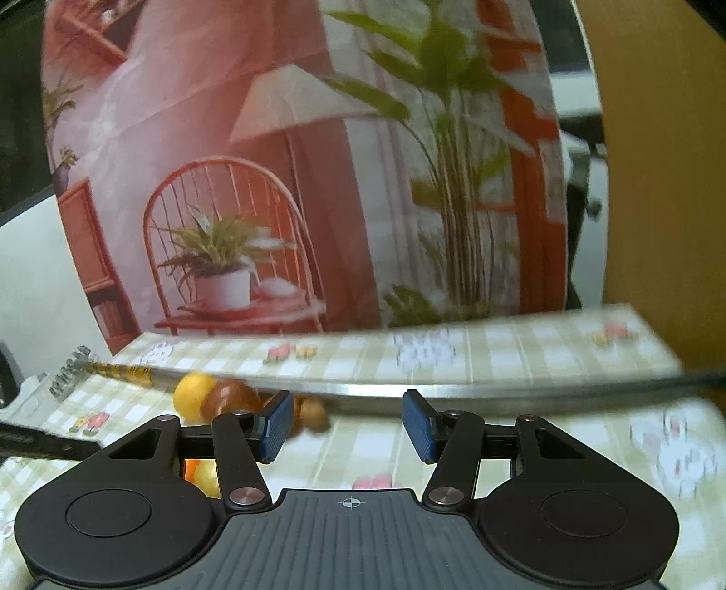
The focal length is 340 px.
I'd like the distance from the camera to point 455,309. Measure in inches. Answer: roughly 25.5 in
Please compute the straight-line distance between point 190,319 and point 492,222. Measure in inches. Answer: roughly 27.7 in
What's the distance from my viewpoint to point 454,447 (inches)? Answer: roughly 3.1 in
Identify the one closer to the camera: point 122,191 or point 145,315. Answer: point 122,191
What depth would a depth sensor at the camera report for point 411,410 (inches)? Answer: roughly 4.6 in
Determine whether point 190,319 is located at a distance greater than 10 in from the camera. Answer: yes
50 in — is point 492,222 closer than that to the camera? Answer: yes
